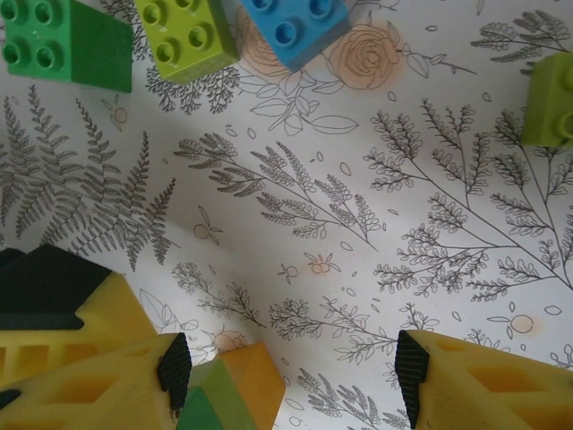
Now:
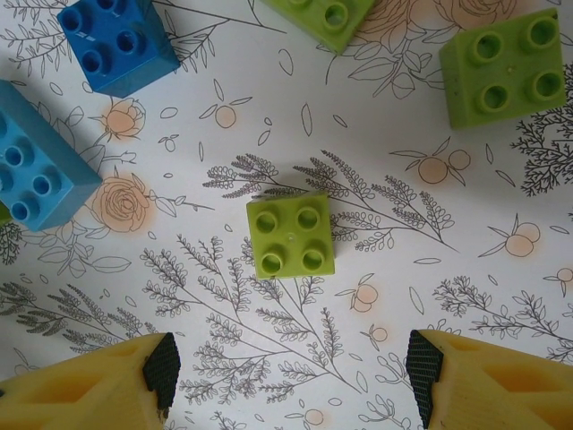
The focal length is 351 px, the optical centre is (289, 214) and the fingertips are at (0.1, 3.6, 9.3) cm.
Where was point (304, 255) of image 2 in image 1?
out of view
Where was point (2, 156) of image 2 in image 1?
out of view
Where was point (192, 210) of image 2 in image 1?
[449, 72]
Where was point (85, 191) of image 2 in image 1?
[337, 32]
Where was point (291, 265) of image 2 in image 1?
out of view
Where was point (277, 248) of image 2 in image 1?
out of view
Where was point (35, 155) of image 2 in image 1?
out of view
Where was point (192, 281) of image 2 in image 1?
[424, 154]
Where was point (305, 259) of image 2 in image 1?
out of view
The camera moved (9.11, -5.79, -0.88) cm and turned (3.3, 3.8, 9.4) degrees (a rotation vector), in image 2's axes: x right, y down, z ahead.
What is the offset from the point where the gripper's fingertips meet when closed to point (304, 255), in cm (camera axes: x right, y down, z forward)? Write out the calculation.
Match in image 1: out of view, so can't triangulate
Depth: about 13.3 cm
Right of the camera = (x - centre x) * depth / focal length = (304 - 289) * 13.3 / 351 = 0.6 cm
Down from the camera = (y - centre y) * depth / focal length = (255 - 214) * 13.3 / 351 = 1.6 cm
Offset = (right, down, depth) - fingertips = (0.6, 1.6, 13.3) - (0.1, 3.6, 9.3) = (0.5, -2.0, 4.0) cm
Between the fingers? no
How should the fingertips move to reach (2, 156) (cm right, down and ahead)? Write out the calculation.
Match in image 1: out of view, so can't triangulate
Depth: about 14.4 cm
Right of the camera: about -12.0 cm
Down from the camera: about -2.4 cm
Offset = (right, down, depth) - fingertips = (-12.0, -2.4, 14.4) - (0.1, 3.6, 9.3) = (-12.1, -6.0, 5.1) cm
Between the fingers? no
